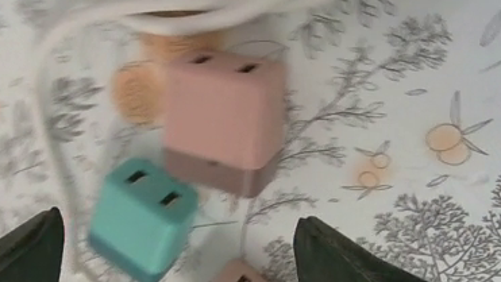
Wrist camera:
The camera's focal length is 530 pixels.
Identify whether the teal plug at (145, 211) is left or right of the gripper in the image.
left
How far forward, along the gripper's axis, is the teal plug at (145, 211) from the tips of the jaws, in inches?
1.8
